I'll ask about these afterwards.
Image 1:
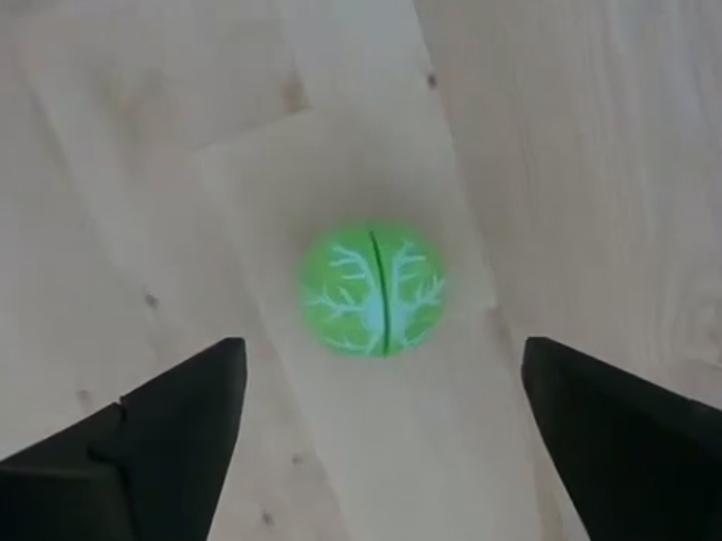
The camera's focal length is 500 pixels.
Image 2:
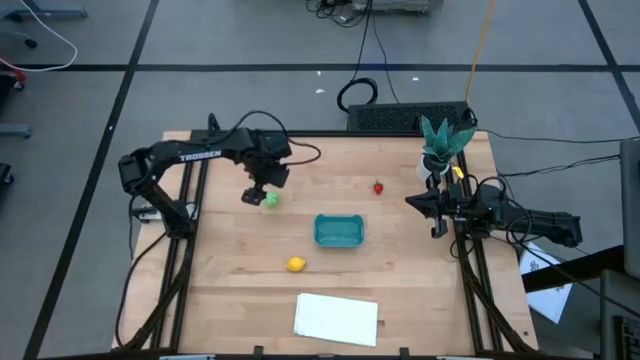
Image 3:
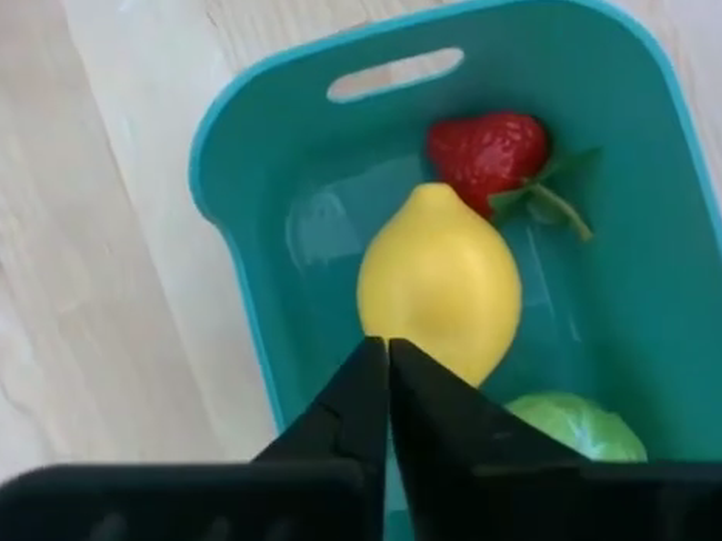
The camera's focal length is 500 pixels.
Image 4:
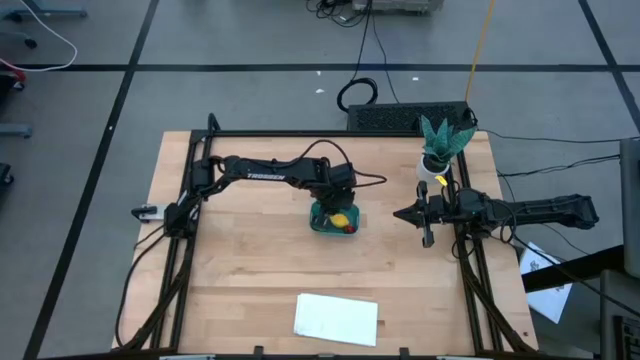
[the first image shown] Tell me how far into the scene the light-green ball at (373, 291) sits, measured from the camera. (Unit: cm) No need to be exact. Around 16 centimetres.
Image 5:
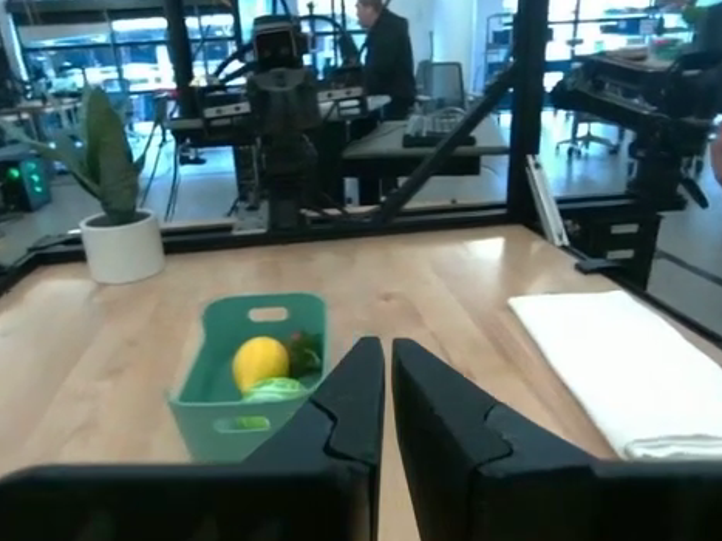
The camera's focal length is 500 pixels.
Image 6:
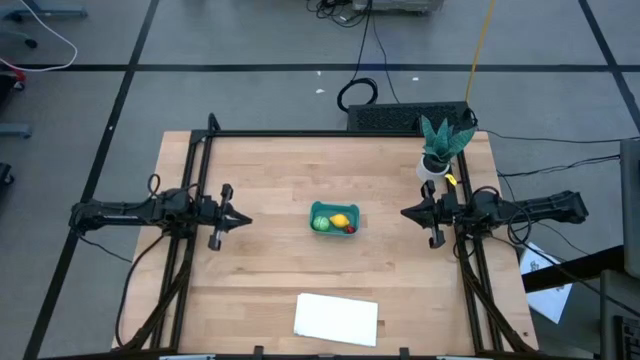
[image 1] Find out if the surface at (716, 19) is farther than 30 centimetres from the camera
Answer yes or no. No.
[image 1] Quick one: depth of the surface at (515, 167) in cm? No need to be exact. 19 centimetres, roughly.
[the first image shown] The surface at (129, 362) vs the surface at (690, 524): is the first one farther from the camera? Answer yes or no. Yes.
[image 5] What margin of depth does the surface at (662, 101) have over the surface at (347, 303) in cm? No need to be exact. The surface at (662, 101) is 22 centimetres farther back.
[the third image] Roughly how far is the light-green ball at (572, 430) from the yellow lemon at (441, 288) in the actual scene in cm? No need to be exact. The distance is about 5 centimetres.
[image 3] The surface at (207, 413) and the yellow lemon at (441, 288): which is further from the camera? The surface at (207, 413) is further.
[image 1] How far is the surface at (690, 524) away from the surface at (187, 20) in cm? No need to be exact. Straight line: 20 centimetres.
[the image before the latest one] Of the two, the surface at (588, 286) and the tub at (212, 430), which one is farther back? The more distant is the surface at (588, 286).
